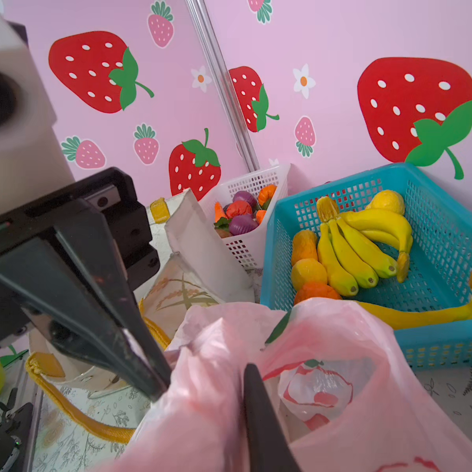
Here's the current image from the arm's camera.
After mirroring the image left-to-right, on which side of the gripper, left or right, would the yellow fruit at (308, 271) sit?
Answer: left
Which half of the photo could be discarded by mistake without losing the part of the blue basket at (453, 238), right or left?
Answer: left
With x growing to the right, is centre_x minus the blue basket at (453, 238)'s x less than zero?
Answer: yes
